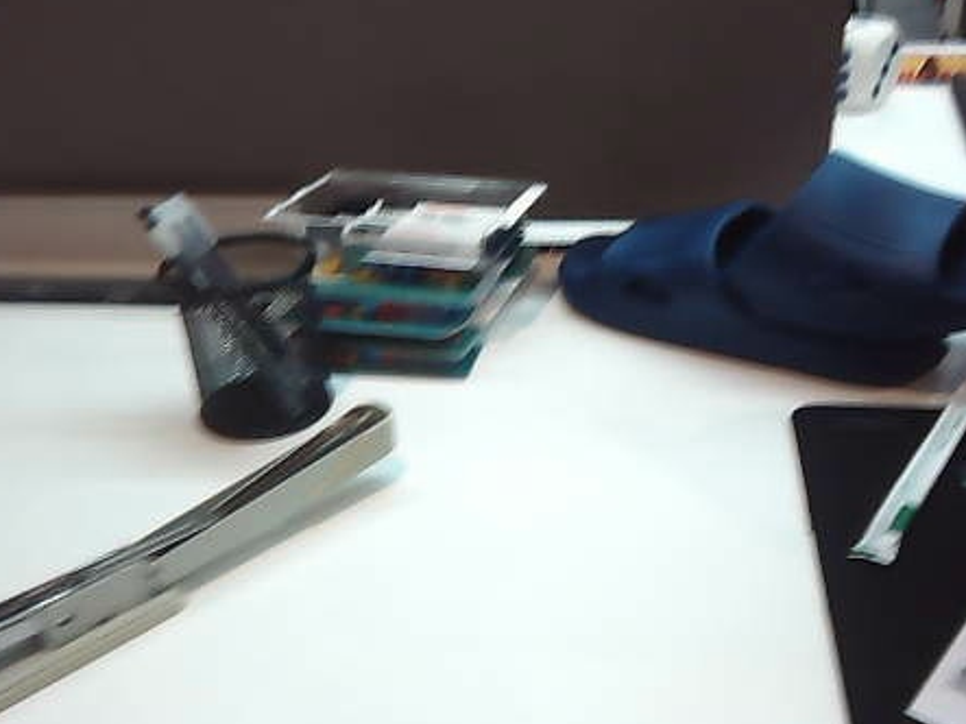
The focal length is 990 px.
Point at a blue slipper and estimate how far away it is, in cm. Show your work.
Pixel: (812, 273)
Edges: (866, 337), (920, 190)
Apparent size = sqrt((920 - 866)^2 + (337 - 190)^2) = 157 px
Real size: about 9.4 cm
Depth = focal length * real size / apparent size = 990 * 9.4 / 157 = 59.3 cm
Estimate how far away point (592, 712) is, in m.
0.401
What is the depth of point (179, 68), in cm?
79.4
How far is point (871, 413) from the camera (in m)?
0.574
